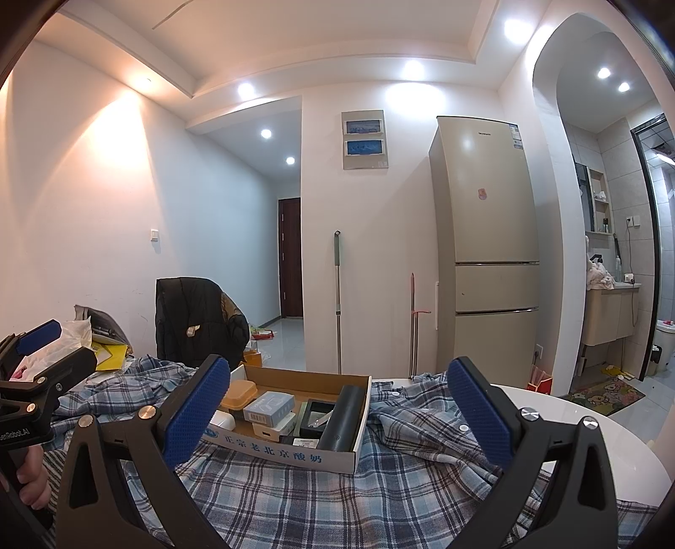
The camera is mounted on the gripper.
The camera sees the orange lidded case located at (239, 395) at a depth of 0.3 m.
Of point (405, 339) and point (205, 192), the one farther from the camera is point (205, 192).
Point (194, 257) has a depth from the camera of 2.4 m.
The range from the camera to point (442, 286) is 1.5 m.
